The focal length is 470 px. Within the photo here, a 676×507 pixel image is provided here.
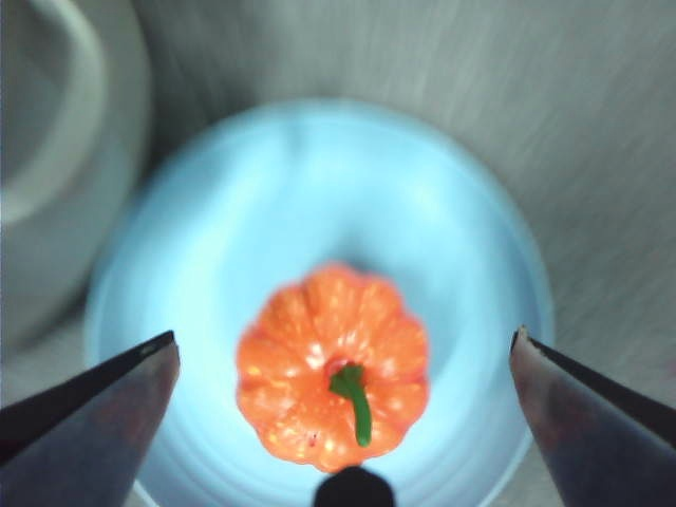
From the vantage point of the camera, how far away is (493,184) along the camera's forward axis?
24.4 cm

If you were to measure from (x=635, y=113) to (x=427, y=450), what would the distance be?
0.202 m

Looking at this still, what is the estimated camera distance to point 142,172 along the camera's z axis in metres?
0.207

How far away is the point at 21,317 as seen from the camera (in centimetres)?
18.6

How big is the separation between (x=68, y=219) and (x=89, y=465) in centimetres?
9.8

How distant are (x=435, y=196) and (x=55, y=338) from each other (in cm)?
19.8

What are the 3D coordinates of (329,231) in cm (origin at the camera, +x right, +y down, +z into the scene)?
(-0.9, -1.0, 23.9)

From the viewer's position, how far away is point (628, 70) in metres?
0.252

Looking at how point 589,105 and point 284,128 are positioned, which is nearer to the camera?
point 284,128

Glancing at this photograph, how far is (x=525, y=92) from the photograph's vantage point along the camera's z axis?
0.251m

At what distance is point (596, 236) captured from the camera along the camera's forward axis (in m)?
0.241

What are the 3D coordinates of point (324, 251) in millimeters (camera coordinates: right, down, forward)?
(-11, 0, 238)

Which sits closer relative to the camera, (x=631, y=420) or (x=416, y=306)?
(x=631, y=420)

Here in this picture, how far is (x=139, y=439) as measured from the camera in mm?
109

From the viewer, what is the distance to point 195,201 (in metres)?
0.228

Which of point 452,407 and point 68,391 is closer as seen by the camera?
point 68,391

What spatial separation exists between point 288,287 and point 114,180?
75 mm

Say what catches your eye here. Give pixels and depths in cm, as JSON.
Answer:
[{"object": "plate", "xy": [317, 191], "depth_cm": 24.0}, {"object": "pumpkin", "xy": [333, 363], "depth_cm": 17.4}]
